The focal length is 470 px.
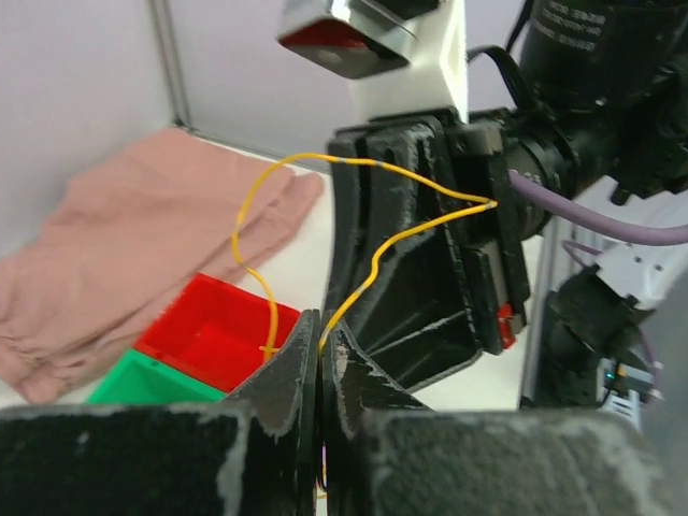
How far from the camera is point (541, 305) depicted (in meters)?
0.645

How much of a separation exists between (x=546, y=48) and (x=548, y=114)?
0.088 ft

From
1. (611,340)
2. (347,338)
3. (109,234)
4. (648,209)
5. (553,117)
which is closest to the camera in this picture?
(347,338)

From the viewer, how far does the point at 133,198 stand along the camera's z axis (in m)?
0.701

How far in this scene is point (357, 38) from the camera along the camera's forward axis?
161 millimetres

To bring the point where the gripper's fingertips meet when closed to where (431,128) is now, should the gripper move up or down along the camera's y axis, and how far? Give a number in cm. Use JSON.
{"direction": "up", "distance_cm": 6.3}

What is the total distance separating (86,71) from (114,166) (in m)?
0.148

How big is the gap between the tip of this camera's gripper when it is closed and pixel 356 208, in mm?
54

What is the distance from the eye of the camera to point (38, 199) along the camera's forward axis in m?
0.680

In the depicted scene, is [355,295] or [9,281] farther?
[9,281]

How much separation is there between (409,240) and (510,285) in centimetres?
4.6

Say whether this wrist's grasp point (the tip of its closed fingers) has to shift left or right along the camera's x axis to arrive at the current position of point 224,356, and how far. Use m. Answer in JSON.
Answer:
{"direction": "left", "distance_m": 0.139}

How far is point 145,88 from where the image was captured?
836 millimetres

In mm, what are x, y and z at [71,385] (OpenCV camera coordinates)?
(-309, 144, 511)

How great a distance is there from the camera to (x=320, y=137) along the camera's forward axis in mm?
874

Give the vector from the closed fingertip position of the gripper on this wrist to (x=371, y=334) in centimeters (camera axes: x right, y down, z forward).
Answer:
(1.8, 1.1, 3.2)

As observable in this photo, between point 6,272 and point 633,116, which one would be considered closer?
point 633,116

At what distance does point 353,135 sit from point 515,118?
75 mm

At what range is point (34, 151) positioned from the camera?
2.145 ft

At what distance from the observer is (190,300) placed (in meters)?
0.539

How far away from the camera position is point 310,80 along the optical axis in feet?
2.625

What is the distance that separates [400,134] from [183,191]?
63.2 cm

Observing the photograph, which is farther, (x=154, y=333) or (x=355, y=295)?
(x=154, y=333)

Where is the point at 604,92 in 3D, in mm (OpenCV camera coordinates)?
(104, -66, 188)

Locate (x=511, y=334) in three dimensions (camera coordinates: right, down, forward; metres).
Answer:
(0.067, 0.031, 0.188)

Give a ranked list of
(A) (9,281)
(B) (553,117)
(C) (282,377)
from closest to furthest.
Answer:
(C) (282,377), (B) (553,117), (A) (9,281)

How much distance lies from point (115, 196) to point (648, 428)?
77.2cm
